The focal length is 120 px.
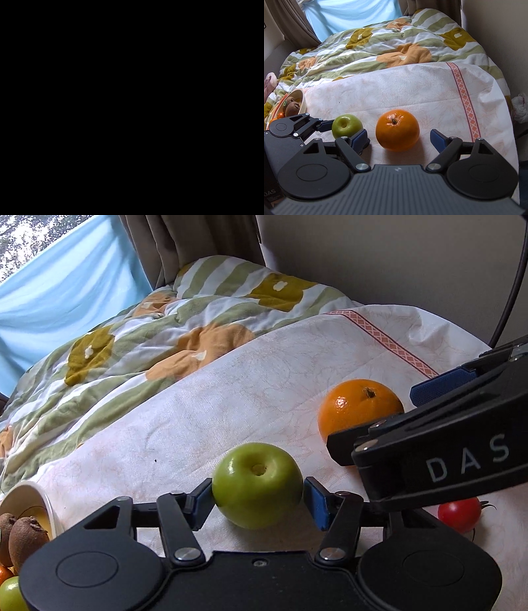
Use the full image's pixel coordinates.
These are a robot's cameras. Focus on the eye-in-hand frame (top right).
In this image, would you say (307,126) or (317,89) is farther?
(317,89)

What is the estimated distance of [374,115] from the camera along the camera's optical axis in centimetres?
22.5

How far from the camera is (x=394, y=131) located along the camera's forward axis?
5.82 inches

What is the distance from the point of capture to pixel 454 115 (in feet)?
0.619

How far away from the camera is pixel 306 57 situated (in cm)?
97.5

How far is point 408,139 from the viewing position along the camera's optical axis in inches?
5.89

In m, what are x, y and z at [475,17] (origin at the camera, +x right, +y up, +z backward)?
(0.643, 0.689, -0.674)

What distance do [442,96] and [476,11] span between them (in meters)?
0.973

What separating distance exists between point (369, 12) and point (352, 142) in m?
1.477

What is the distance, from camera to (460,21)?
944mm

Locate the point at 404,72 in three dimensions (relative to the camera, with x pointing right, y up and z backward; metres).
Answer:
(0.016, 0.066, -0.273)

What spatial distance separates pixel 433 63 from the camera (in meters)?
0.268

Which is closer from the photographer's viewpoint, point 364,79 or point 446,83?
point 446,83

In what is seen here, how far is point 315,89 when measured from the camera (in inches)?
12.99

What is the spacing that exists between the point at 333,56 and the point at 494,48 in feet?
3.909

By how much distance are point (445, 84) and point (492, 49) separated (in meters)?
0.778

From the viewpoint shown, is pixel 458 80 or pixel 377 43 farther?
pixel 377 43
